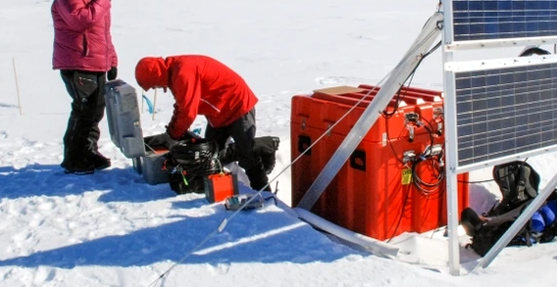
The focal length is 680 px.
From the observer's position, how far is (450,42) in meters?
4.04

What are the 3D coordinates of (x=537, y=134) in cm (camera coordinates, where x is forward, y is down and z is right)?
(474, -6, 185)

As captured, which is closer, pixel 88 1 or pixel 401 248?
pixel 401 248

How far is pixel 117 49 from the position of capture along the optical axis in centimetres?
1541

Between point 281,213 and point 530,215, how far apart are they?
5.95 feet

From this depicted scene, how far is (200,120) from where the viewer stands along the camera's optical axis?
8567mm

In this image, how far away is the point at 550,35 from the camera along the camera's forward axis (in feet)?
15.5

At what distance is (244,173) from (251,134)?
1064 mm

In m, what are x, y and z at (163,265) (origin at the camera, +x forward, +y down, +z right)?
(4.39, 0.77, -0.72)

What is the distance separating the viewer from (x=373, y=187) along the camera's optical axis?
501cm

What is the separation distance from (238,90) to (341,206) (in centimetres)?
130

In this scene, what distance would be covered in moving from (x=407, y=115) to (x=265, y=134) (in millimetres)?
3256

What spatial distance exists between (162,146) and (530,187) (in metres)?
3.39

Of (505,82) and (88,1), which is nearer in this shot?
(505,82)

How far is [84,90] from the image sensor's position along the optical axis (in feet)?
20.3

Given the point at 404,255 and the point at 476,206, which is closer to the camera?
the point at 404,255

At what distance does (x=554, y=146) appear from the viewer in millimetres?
4832

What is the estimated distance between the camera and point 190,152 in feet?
18.5

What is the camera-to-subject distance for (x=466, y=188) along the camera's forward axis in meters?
5.68

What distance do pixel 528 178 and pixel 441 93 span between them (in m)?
1.02

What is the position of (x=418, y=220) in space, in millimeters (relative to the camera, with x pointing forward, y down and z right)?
(5369, 615, 1109)
